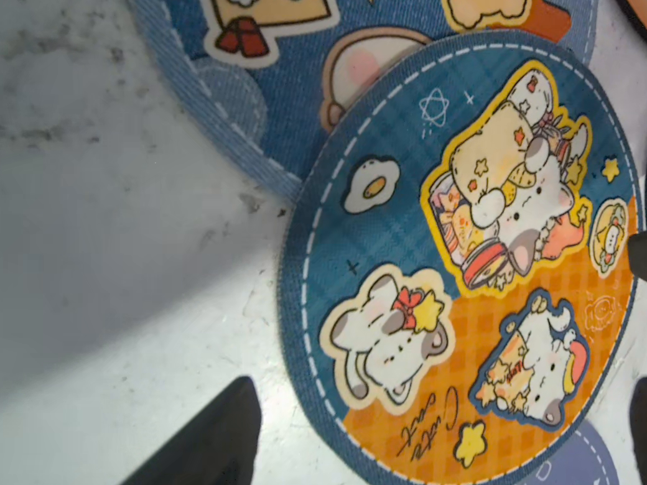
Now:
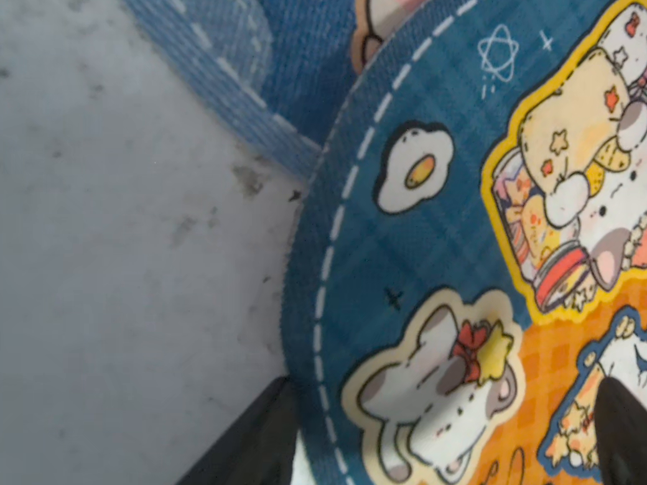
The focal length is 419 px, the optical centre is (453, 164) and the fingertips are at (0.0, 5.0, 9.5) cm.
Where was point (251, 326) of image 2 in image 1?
[252, 303]
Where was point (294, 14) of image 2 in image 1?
[282, 92]
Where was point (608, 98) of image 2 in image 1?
[516, 135]
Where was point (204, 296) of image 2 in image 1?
[220, 282]
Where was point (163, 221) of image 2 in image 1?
[194, 233]
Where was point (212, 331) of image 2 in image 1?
[225, 308]
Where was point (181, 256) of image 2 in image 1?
[205, 254]
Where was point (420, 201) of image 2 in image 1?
[374, 206]
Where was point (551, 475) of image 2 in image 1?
[481, 414]
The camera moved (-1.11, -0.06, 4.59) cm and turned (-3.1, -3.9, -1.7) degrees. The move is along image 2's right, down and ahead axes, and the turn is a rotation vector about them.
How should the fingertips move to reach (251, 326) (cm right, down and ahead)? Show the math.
Match in image 1: (252, 303)
Lens distortion: small
Without the rotation = (252, 303) rotated by (3.1, 3.9, 1.7) degrees = (285, 269)
Parallax in y = 269 - 326 = -57 px
Pixels from centre = 269 - 164 = 105 px
Depth = (focal length * move down - pixels from centre * move ahead) / parallax = (419 * (-0.06) - 105 * 4.59) / (-57) = (-25.14 - 481.95) / (-57) = -507.09 / (-57) = 8.9 cm
Right of the camera: about -4.3 cm
Down from the camera: about 3.2 cm
From the fingertips = (right, down, depth) - fingertips = (-4.3, 3.2, 8.9) - (0.0, 5.0, 9.5) = (-4.3, -1.8, -0.6) cm
Between the fingers? no
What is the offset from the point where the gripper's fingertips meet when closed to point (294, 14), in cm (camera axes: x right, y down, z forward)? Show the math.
Match in image 1: (282, 92)
Lens distortion: small
Without the rotation = (282, 92) rotated by (3.1, 3.9, 1.7) degrees = (315, 66)
Parallax in y = 66 - 14 = 52 px
Pixels from centre = 66 - 164 = -98 px
Depth = (focal length * move down - pixels from centre * move ahead) / parallax = (419 * (-0.06) - (-98) * 4.59) / 52 = (-25.14 - (-449.82)) / 52 = 424.68 / 52 = 8.2 cm
Right of the camera: about -3.1 cm
Down from the camera: about -2.7 cm
From the fingertips = (right, down, depth) - fingertips = (-3.1, -2.7, 8.2) - (0.0, 5.0, 9.5) = (-3.1, -7.7, -1.3) cm
Between the fingers? no
